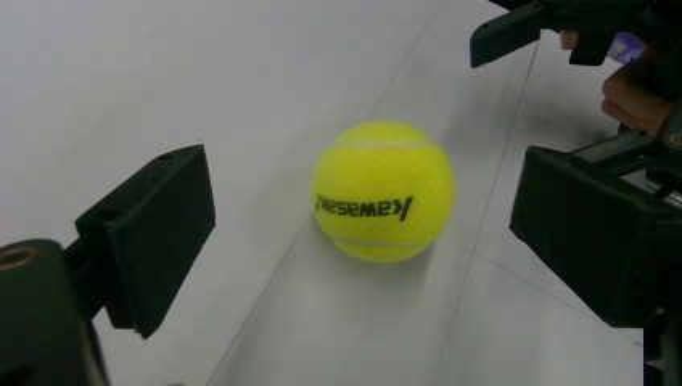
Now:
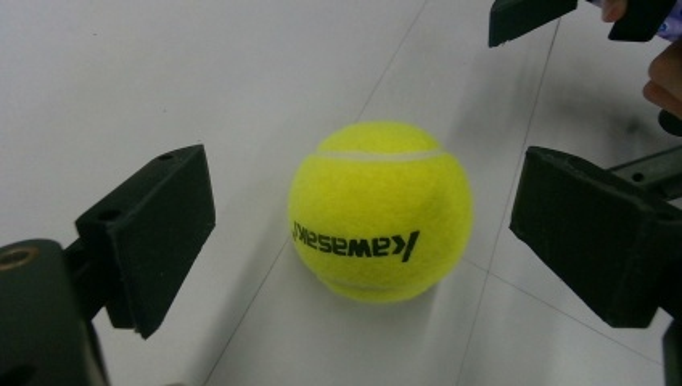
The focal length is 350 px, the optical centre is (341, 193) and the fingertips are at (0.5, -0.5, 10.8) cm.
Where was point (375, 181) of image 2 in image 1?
[380, 160]
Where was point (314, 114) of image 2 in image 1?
[328, 122]
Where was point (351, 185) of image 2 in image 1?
[362, 163]
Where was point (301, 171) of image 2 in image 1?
[323, 157]
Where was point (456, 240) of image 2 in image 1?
[441, 207]
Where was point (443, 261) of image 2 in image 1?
[431, 223]
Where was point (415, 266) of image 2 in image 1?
[410, 224]
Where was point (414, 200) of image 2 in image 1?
[408, 173]
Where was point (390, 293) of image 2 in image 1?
[391, 248]
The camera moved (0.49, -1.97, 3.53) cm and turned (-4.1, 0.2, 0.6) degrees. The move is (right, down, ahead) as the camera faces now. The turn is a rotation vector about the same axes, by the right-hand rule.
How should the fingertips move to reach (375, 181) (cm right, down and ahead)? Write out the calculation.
Same point in image 1: (380, 160)
Lens distortion: small
With the camera's turn undone = (380, 160) rotated by (4.1, -0.2, -0.6) degrees = (379, 134)
Disparity in y = 134 - 181 = -47 px
Pixels from centre = 134 - 193 = -59 px
Depth = (focal length · move down - pixels from centre · move ahead) / disparity = (350 · (-1.97) - (-59) · 3.53) / (-47) = (-689.5 - (-208.27)) / (-47) = -481.23 / (-47) = 10.2 cm
Right of the camera = (x - centre x) · depth / focal length = (375 - 341) · 10.2 / 350 = 1.0 cm
Down from the camera = (y - centre y) · depth / focal length = (181 - 193) · 10.2 / 350 = -0.3 cm
From the fingertips = (right, down, depth) - fingertips = (1.0, -0.3, 10.2) - (0.5, -0.5, 10.8) = (0.5, 0.2, -0.6) cm
If I closed now, would that point be between the fingertips? yes
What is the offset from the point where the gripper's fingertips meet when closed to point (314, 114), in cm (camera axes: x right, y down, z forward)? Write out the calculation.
Same point in image 1: (328, 122)
Lens distortion: small
With the camera's turn undone = (328, 122) rotated by (4.1, -0.2, -0.6) degrees = (326, 96)
Disparity in y = 96 - 114 = -18 px
Pixels from centre = 96 - 193 = -97 px
Depth = (focal length · move down - pixels from centre · move ahead) / disparity = (350 · (-1.97) - (-97) · 3.53) / (-18) = (-689.5 - (-342.41)) / (-18) = -347.09 / (-18) = 19.3 cm
Right of the camera = (x - centre x) · depth / focal length = (314 - 341) · 19.3 / 350 = -1.5 cm
Down from the camera = (y - centre y) · depth / focal length = (114 - 193) · 19.3 / 350 = -4.4 cm
From the fingertips = (right, down, depth) - fingertips = (-1.5, -4.4, 19.3) - (0.5, -0.5, 10.8) = (-2.0, -3.9, 8.5) cm
If I closed now, would that point be between the fingertips? no
